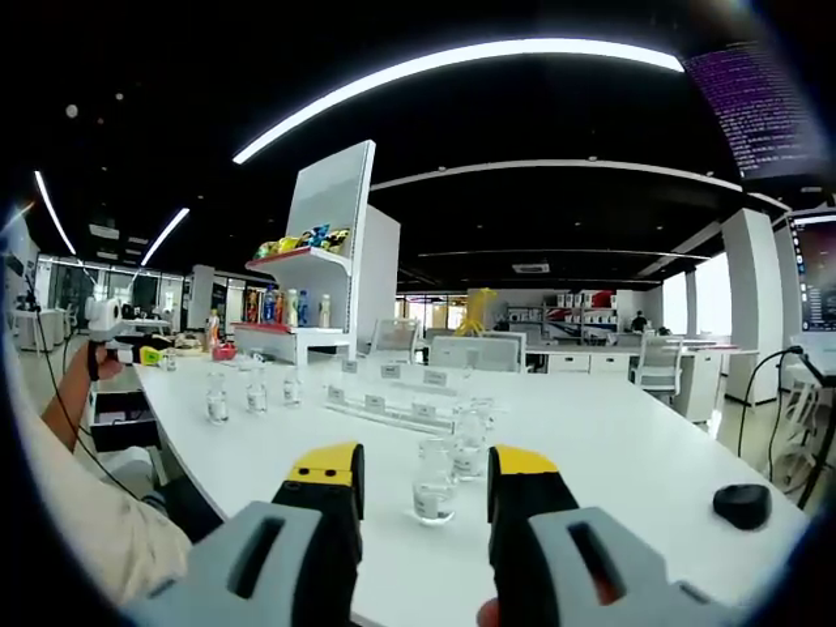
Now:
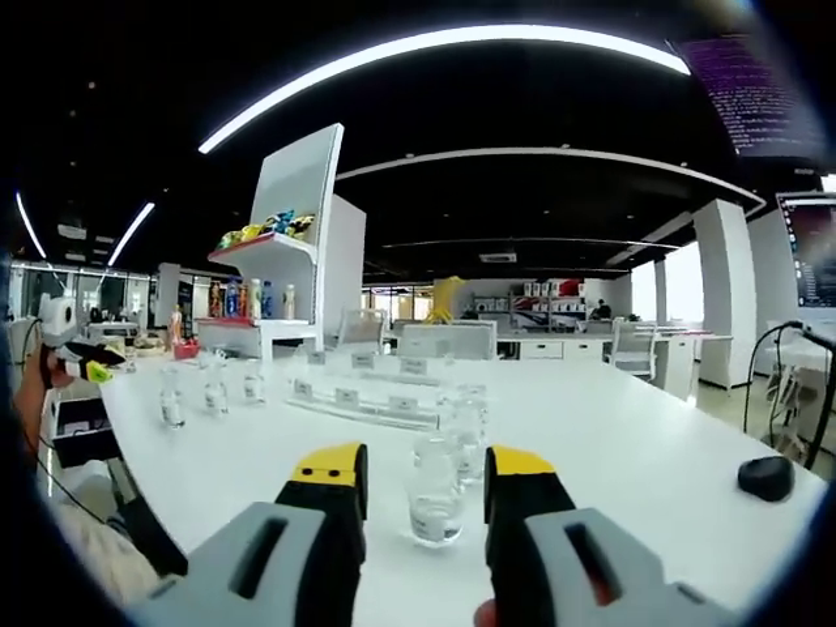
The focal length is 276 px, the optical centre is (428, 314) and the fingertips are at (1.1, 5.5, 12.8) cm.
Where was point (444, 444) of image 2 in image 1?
[443, 442]
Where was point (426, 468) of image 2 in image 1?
[428, 461]
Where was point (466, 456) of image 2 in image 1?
[467, 456]
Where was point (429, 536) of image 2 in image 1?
[427, 515]
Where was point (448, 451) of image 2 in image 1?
[445, 447]
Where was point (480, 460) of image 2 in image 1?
[481, 460]
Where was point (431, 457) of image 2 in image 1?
[432, 452]
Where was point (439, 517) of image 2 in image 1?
[436, 500]
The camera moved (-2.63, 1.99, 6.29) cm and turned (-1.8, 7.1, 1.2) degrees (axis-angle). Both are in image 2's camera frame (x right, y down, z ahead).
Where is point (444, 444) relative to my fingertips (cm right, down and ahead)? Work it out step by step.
Same point in image 1: (443, 442)
Lens distortion: small
Corrected for the turn = (443, 442) rotated by (1.8, -7.1, -1.2) degrees = (411, 432)
Shift in x = 411 - 444 = -33 px
Pixels from centre = 411 - 428 = -17 px
Depth = (focal length * move right - pixels from centre * move ahead) / shift = (276 * (-2.63) - (-17) * 6.29) / (-33) = (-725.88 - (-106.93)) / (-33) = -618.95 / (-33) = 18.8 cm
Right of the camera ~ 1.2 cm
Down from the camera ~ 9.7 cm
From the fingertips = (right, down, depth) - fingertips = (1.2, 9.7, 18.8) - (1.1, 5.5, 12.8) = (0.1, 4.2, 6.0) cm
Between the fingers? no
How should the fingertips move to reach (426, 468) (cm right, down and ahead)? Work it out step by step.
Same point in image 1: (428, 461)
Lens distortion: large, but it has little effect on this depth
Corrected for the turn = (428, 461) rotated by (1.8, -7.1, -1.2) degrees = (397, 451)
Shift in x = 397 - 426 = -29 px
Pixels from centre = 397 - 428 = -31 px
Depth = (focal length * move right - pixels from centre * move ahead) / shift = (276 * (-2.63) - (-31) * 6.29) / (-29) = (-725.88 - (-194.99)) / (-29) = -530.89 / (-29) = 18.3 cm
Right of the camera ~ -0.2 cm
Down from the camera ~ 11.5 cm
From the fingertips = (right, down, depth) - fingertips = (-0.2, 11.5, 18.3) - (1.1, 5.5, 12.8) = (-1.3, 6.0, 5.5) cm
Between the fingers? no
